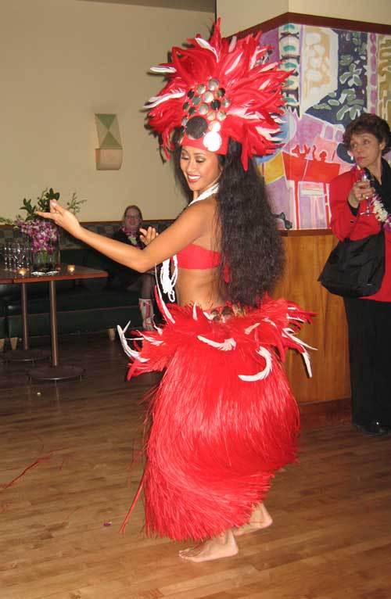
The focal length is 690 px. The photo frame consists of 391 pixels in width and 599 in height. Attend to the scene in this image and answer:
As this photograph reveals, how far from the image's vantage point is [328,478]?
297 centimetres

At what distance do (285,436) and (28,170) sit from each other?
16.6 ft

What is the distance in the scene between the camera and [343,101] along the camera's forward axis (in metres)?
3.60

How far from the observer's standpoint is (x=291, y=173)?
3.48m

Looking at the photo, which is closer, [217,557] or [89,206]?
[217,557]

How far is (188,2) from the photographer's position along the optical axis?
6973 millimetres

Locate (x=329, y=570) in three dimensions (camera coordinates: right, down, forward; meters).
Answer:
(0.43, 0.88, 2.23)

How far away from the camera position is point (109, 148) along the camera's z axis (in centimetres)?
688

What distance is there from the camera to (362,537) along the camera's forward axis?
8.04 ft

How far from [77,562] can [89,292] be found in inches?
154

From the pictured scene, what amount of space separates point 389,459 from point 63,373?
93.4 inches

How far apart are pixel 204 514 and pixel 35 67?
551cm

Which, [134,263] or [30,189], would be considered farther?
[30,189]

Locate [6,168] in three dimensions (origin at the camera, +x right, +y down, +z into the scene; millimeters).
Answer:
(-1792, -1243, 6566)

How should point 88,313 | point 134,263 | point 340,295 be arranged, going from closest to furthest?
point 134,263 < point 340,295 < point 88,313

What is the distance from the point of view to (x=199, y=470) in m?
2.15

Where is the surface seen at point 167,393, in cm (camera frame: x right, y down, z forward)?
(-9, 29, 216)

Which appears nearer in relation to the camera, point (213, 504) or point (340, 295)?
point (213, 504)

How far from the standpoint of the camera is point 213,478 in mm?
2168

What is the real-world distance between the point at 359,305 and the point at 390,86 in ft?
4.02

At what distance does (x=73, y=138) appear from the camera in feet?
22.4

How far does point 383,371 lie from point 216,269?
159 cm

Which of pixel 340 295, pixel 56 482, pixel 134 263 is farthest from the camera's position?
pixel 340 295
